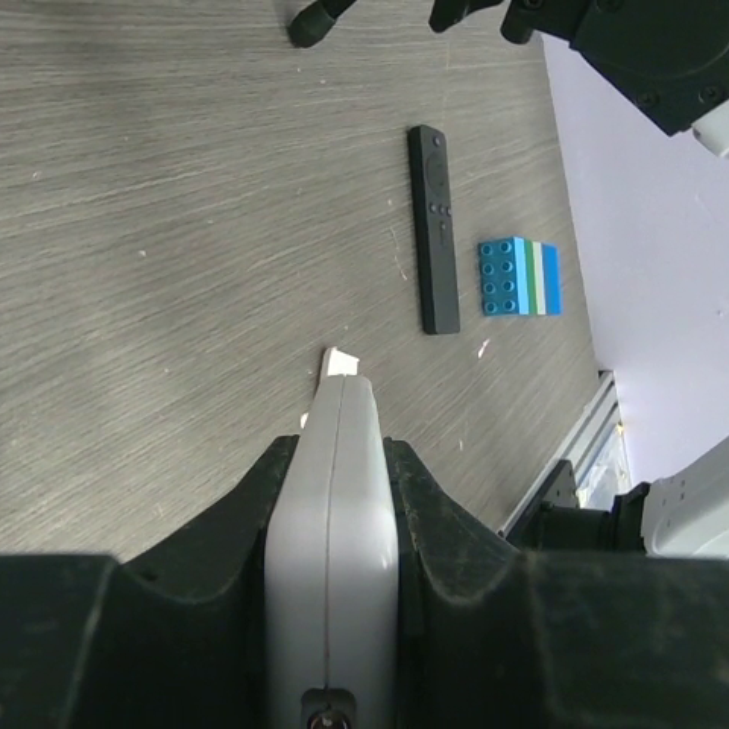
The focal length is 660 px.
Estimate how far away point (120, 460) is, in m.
0.277
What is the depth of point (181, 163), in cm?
31.0
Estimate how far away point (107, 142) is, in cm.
27.8
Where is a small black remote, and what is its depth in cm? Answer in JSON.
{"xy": [426, 140], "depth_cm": 46.9}
